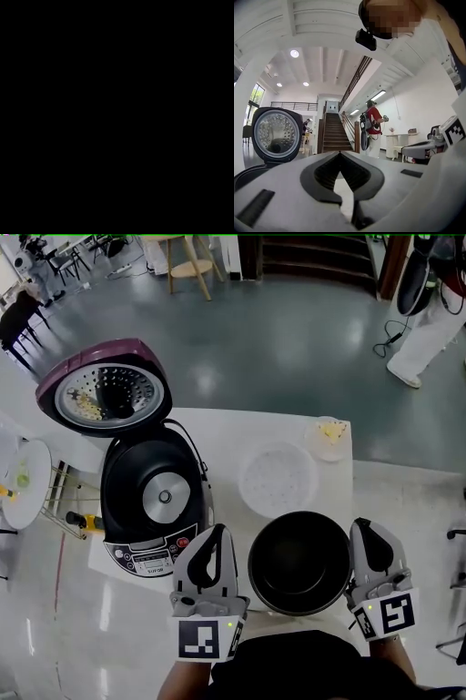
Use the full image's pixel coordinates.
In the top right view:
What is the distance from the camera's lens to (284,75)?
386.2cm

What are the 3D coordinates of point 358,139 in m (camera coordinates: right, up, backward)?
(0.342, -0.885, -2.488)

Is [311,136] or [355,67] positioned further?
[355,67]

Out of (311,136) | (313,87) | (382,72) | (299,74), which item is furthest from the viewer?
(313,87)

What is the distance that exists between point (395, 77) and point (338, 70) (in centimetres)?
479.2

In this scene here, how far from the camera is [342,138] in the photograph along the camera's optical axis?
3149 millimetres

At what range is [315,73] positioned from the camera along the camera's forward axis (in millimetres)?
5037

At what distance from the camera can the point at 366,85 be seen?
2265mm

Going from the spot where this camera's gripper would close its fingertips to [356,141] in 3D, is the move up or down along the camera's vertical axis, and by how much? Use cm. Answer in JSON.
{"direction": "down", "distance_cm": 88.9}

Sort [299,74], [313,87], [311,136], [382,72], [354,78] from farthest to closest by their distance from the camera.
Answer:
[313,87] → [299,74] → [354,78] → [311,136] → [382,72]

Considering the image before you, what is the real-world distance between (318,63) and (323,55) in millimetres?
799

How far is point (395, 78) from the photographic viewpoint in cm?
212.1

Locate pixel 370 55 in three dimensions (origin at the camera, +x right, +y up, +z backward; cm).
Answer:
(49.2, 129.9, -119.1)

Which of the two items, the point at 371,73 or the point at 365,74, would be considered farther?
the point at 365,74

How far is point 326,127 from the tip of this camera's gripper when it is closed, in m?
3.95

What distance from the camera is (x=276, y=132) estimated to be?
0.20 metres

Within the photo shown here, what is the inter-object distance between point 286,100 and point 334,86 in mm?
5144

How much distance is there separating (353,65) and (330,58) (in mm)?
1812

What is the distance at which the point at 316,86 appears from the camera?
608.5 cm

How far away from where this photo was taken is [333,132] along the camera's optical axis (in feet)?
11.49

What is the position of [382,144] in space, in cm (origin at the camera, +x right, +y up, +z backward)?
(158.8, -135.0, -302.7)

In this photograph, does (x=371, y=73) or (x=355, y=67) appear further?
(x=355, y=67)

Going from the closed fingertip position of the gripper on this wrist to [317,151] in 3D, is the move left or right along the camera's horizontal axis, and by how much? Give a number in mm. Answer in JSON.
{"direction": "left", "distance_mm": 1046}

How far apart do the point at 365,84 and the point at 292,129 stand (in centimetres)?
240.6

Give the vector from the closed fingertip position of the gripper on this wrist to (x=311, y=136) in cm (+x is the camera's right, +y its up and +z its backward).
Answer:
(-132.6, -67.9, -197.5)

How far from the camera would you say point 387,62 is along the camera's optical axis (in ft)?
4.39

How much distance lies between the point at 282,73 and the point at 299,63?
2005mm
